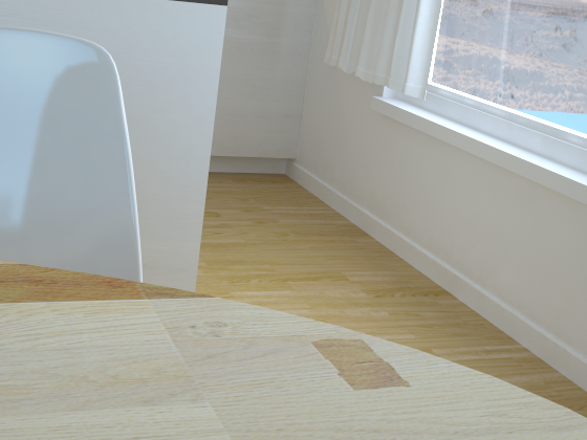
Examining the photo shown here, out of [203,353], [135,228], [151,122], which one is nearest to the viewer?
[203,353]

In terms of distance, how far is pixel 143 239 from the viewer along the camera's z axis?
2.31m

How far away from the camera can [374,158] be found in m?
3.68

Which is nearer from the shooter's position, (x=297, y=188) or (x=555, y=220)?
(x=555, y=220)

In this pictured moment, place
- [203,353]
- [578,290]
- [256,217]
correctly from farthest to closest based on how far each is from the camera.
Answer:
1. [256,217]
2. [578,290]
3. [203,353]

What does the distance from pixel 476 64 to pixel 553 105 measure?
45 cm

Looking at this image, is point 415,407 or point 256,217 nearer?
point 415,407

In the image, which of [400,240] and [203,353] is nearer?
[203,353]

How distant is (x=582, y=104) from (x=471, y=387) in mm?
2098

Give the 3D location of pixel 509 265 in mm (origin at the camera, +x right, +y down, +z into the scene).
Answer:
(662, 136, 2883)

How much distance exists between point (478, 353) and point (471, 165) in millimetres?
659

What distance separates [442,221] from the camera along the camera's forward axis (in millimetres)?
3229

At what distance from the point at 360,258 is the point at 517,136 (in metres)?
0.78

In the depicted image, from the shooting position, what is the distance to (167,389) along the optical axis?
0.71 metres

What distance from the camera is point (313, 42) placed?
422 centimetres

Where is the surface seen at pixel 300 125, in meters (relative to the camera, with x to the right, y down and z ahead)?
(0.03, -0.45, 4.36)

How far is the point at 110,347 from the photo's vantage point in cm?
76

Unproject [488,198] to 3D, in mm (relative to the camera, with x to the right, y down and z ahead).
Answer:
(623, -70, 2976)

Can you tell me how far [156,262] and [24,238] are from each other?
1.00m

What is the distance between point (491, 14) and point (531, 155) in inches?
23.1

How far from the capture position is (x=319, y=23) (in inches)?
164

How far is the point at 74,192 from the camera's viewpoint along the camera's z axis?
1.33 meters

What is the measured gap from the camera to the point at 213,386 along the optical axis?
2.37ft
